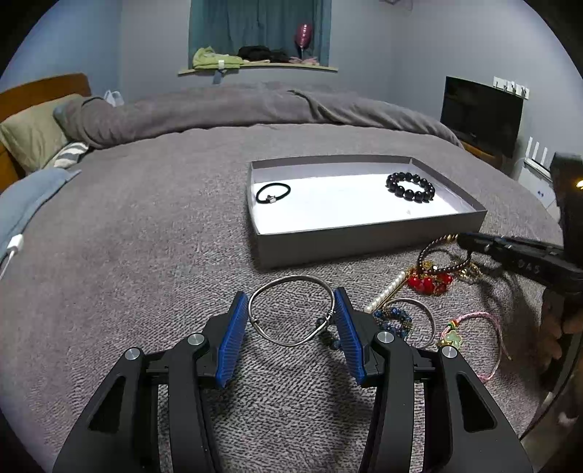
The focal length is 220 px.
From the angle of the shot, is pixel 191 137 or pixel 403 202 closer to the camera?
pixel 403 202

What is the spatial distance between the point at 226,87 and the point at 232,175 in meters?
1.02

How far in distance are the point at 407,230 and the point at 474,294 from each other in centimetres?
9.2

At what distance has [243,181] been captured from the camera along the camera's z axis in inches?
12.97

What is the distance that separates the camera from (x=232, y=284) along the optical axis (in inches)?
6.82

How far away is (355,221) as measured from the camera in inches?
9.81

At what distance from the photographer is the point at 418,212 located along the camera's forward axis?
26.3 centimetres

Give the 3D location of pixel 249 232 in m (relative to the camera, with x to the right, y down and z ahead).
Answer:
(-0.043, -0.009, 0.230)

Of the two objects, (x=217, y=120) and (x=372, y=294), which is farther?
(x=217, y=120)

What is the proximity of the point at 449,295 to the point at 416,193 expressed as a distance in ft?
0.58

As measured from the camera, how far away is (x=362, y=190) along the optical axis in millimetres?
310

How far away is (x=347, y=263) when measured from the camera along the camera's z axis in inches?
7.49

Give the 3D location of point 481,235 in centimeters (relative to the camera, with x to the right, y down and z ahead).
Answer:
(18.4, -0.5, 16.0)

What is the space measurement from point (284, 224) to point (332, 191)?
10.4 centimetres

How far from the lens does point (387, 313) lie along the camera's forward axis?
0.15m

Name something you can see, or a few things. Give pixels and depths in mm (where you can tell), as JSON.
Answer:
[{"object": "silver bangle", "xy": [292, 280]}, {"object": "pink cord bracelet", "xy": [474, 335]}, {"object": "charger cable", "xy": [13, 247]}, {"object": "black bead bracelet", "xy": [411, 186]}, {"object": "dark bead bracelet", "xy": [443, 255]}, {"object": "pearl clip", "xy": [386, 293], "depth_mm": 162}]

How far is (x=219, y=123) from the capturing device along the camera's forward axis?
65.8cm
